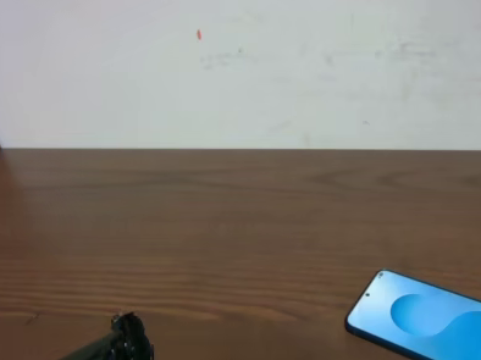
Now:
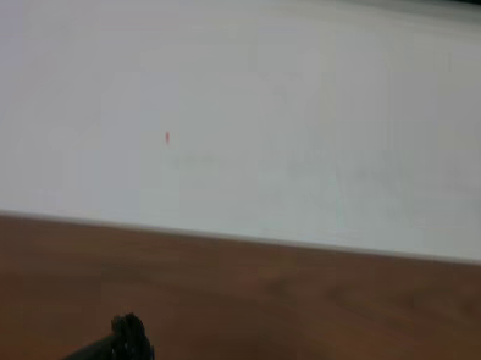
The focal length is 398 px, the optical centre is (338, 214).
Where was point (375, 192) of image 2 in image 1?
[419, 71]
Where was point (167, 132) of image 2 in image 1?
[198, 29]
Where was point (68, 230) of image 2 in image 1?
[111, 154]
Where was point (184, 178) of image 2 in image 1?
[219, 82]
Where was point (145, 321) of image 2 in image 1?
[191, 208]
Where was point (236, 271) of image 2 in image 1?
[281, 170]
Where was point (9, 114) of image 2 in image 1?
[46, 33]
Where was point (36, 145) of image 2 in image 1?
[73, 66]
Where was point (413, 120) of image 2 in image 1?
out of view
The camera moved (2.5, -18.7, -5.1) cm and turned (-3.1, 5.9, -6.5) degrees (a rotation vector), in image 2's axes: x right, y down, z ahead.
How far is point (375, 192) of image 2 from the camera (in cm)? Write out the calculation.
In image 1: (419, 71)
Lens distortion: small
With the camera's turn undone = (419, 71) rotated by (3.1, -5.9, 6.5) degrees = (395, 57)
Disparity in y = 57 - 192 = -135 px
Pixels from centre = 57 - 214 = -157 px
Depth = (focal length · move down - pixels from centre · move ahead) / disparity = (398 · (-18.7) - (-157) · (-5.1)) / (-135) = (-7442.6 - 800.7) / (-135) = -8243.3 / (-135) = 61.1 cm
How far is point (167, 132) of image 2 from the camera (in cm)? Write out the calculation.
In image 1: (198, 29)
Lens distortion: small
With the camera's turn undone = (198, 29) rotated by (3.1, -5.9, 6.5) degrees = (170, -25)
Disparity in y = -25 - 132 = -157 px
Pixels from centre = -25 - 214 = -239 px
Depth = (focal length · move down - pixels from centre · move ahead) / disparity = (398 · (-18.7) - (-239) · (-5.1)) / (-157) = (-7442.6 - 1218.9) / (-157) = -8661.5 / (-157) = 55.2 cm
